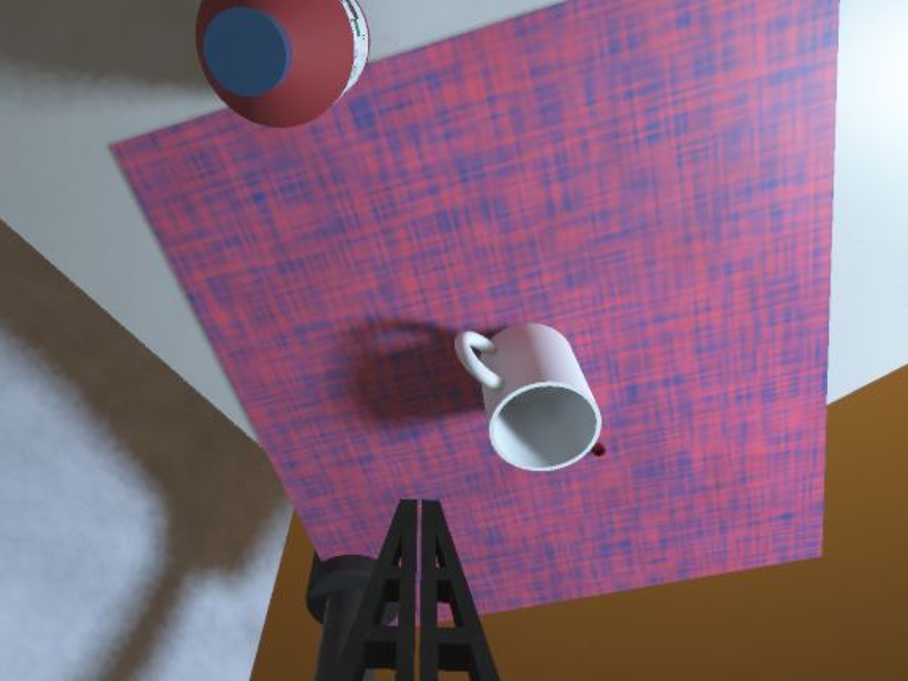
Distance between end-effector fingertips and the mug? Round it. Tell me briefly.
Close to 35cm.
Which way should the end effector shift to line up with the bottle, left or right? Tell me briefly.
left
Homework: in the wrist camera image, how far above or below the gripper axis is the bottle? Round it. Tell me briefly.
Approximately 8cm up.
If I wanted my jaws lined up with the spot at pixel [825, 190], how far would I slide sideways? Round it. Tell me briefly.
From here, 26cm to the right.
Along the gripper's pointing direction, how far is the fingertip plane from the bottle? Round it. Tell me briefly.
The bottle: 14cm.
What's the depth of the spot at pixel [825, 190] in this frame? Round it. Answer in a sentence.
I'd say 38cm.
Distance of the spot at pixel [562, 425] from the gripper fingertips? Round it. Answer in a sentence.
I estimate 33cm.
